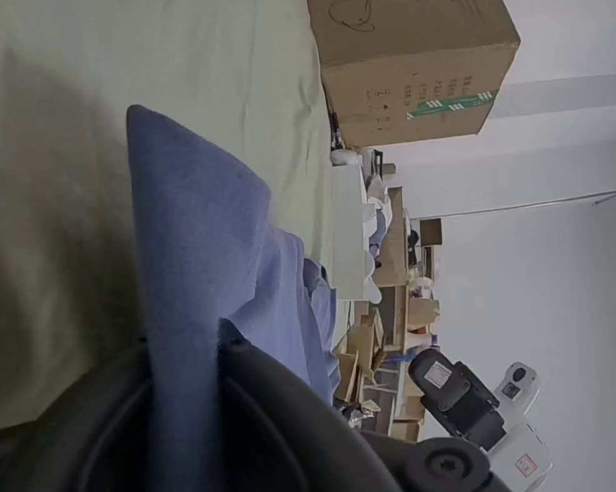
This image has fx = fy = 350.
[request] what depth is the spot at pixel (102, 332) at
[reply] Around 0.120 m
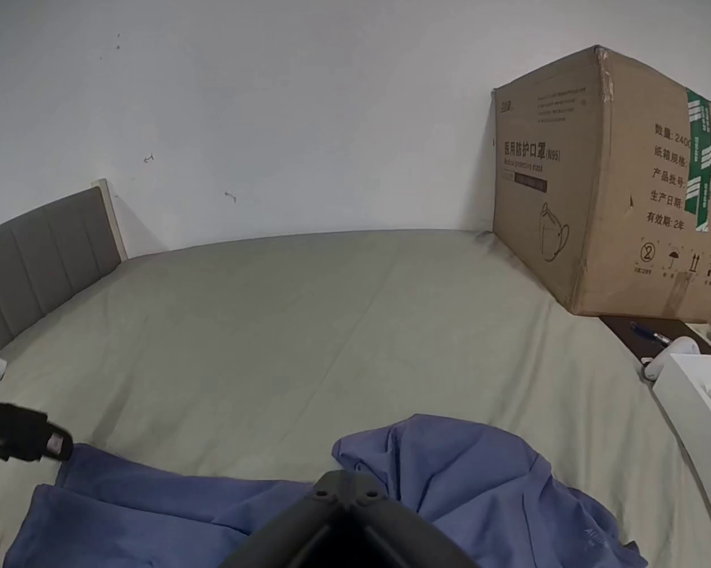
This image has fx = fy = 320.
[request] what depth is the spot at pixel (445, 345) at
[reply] Around 0.446 m
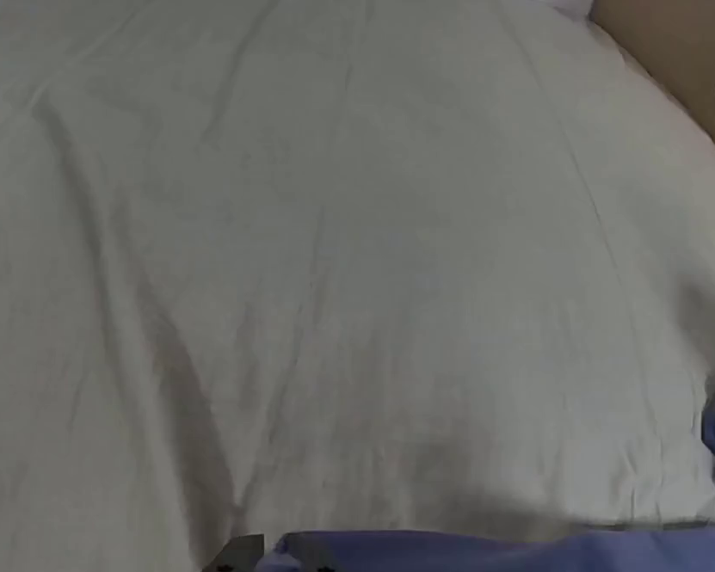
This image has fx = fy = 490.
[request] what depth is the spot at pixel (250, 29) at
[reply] Around 0.489 m
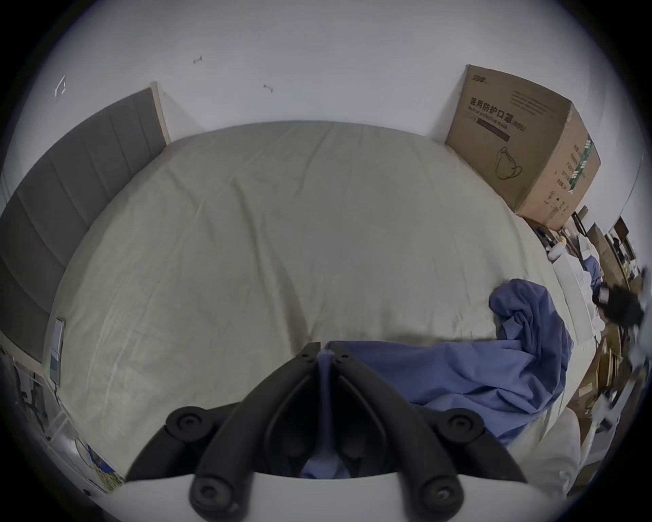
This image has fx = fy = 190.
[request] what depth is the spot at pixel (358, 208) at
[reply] Around 0.343 m
